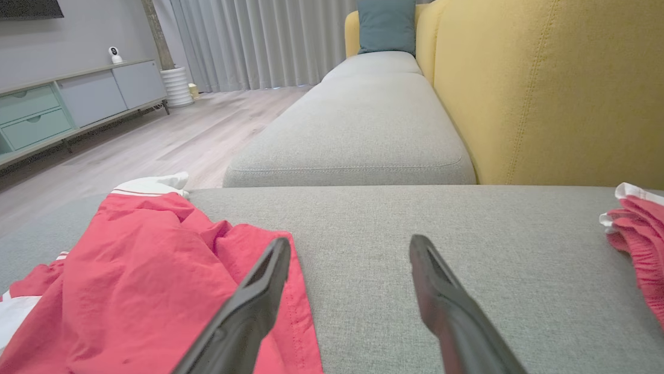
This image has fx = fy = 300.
**distance camera the garment at [141, 294]**
around 24cm

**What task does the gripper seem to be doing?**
Probably folding or tidying clothes on a sofa.

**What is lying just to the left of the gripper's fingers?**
It is a crumpled piece of red fabric with white parts, which looks like clothing.

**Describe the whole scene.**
A gripper is held over a grey sofa seat in a living room, with red and white cloth on both sides. The sofa has a yellow backrest and a teal cushion at the far end. Behind it are a wood-look floor, grey curtains and a low cabinet with a small white device on top.

**In this image, is the spot at [445, 14] over 80cm away from the camera? True or false?**
true

**Could you check if the spot at [342, 41] is closer to the camera than 210cm? True or false?**
false

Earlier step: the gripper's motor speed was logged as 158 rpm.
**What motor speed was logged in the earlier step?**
158 rpm

